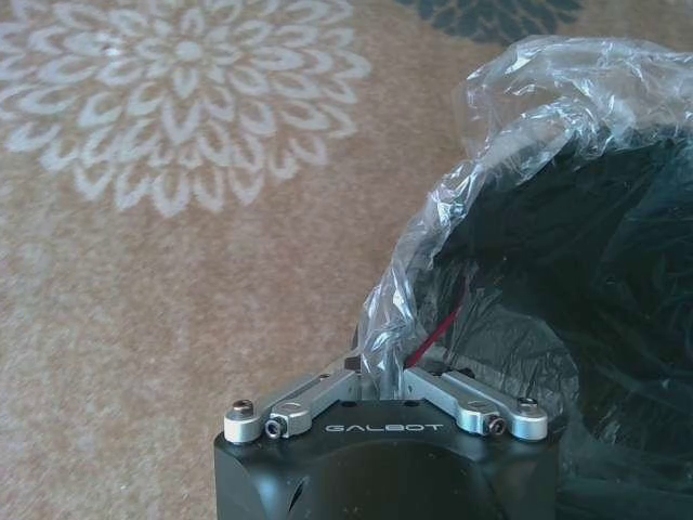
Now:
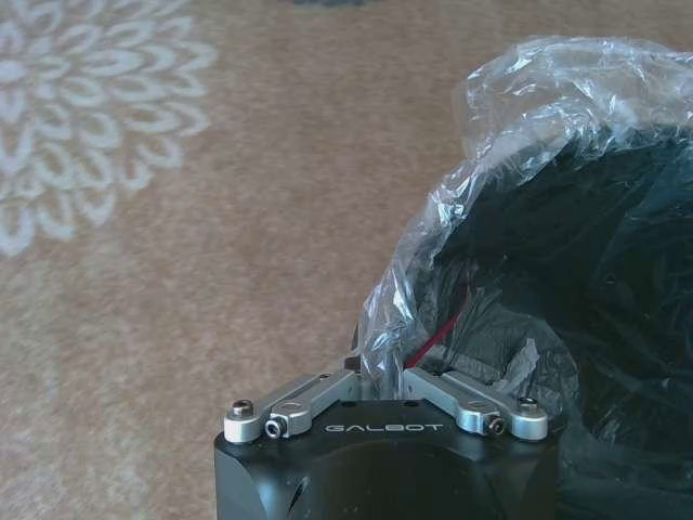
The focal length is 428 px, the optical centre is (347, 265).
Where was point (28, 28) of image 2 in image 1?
[211, 16]
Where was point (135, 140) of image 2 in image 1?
[288, 133]
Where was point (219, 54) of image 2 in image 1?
[372, 68]
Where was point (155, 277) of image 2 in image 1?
[288, 263]
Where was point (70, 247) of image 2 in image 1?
[218, 220]
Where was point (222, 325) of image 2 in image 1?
[342, 321]
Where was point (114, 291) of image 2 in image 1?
[250, 269]
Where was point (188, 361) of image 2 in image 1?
[307, 348]
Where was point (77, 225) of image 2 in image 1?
[226, 201]
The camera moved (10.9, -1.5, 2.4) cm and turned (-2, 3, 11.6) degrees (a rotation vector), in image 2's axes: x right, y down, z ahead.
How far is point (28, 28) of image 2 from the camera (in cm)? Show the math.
Same point in image 1: (211, 16)
Lens distortion: small
Without the rotation = (211, 16) rotated by (2, -3, -11.6) degrees = (132, 26)
Shift in x = 132 - 28 = 104 px
Pixels from centre = 132 - 347 = -215 px
Depth = (focal length * move right - pixels from centre * move ahead) / shift = (428 * 10.9 - (-215) * 2.4) / 104 = (4665.2 - (-516)) / 104 = 5181.2 / 104 = 49.8 cm
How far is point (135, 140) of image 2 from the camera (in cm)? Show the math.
Same point in image 1: (288, 133)
Lens distortion: small
Without the rotation = (288, 133) rotated by (2, -3, -11.6) degrees = (237, 132)
Shift in x = 237 - 135 = 102 px
Pixels from centre = 237 - 347 = -110 px
Depth = (focal length * move right - pixels from centre * move ahead) / shift = (428 * 10.9 - (-110) * 2.4) / 102 = (4665.2 - (-264)) / 102 = 4929.2 / 102 = 48.3 cm
